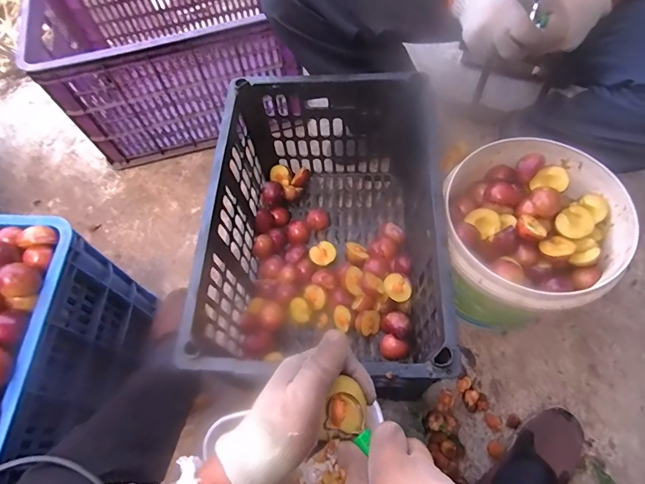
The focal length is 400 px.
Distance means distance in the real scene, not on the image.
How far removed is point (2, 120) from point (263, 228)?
0.825 metres

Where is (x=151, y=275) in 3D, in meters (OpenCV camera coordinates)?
(-0.372, 0.072, 0.868)

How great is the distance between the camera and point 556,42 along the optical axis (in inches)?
23.09

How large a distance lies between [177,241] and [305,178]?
31.4cm

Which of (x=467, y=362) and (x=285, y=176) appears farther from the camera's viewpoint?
(x=285, y=176)

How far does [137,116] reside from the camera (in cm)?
86.9

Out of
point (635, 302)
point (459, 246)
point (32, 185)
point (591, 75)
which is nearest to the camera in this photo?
point (459, 246)

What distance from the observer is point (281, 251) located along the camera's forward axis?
84.0 centimetres

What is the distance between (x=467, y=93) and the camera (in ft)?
3.291

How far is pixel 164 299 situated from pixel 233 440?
598 mm

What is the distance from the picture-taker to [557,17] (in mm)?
578

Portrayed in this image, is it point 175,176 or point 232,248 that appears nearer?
point 232,248

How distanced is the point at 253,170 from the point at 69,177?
0.540 m

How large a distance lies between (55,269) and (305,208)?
0.495 m

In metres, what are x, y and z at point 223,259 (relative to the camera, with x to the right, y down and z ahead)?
(-0.155, 0.028, 0.625)

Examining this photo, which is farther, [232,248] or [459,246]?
[232,248]

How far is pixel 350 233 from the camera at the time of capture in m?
0.852

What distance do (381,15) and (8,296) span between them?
0.722 m

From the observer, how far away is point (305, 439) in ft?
0.896

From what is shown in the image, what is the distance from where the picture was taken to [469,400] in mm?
698

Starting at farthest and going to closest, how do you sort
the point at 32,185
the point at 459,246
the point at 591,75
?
the point at 32,185 > the point at 591,75 > the point at 459,246

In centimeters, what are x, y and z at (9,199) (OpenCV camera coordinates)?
(-74.3, -10.0, 95.0)

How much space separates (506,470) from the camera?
24.50 inches
